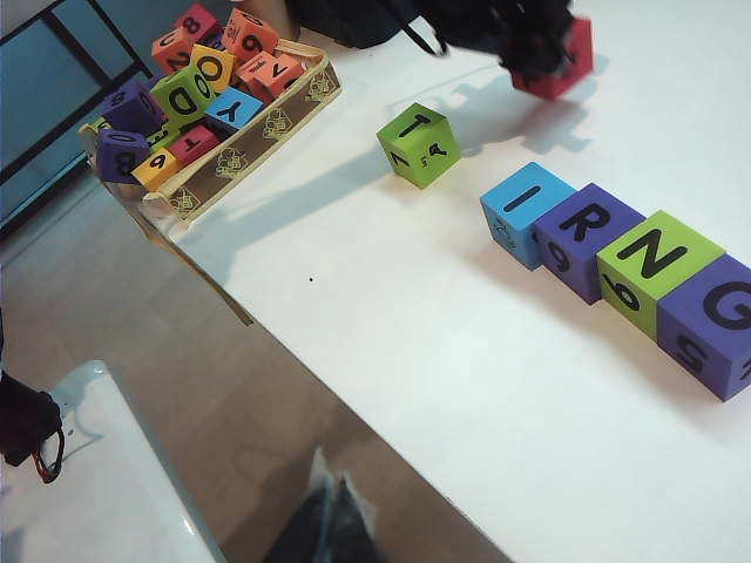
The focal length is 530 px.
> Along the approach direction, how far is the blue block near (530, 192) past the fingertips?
12.0 inches.
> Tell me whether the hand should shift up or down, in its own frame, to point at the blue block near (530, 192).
Down.
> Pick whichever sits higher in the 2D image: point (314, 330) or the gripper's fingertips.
Point (314, 330).
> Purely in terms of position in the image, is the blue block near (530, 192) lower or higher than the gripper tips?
Higher.
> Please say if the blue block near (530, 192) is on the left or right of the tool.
Right.
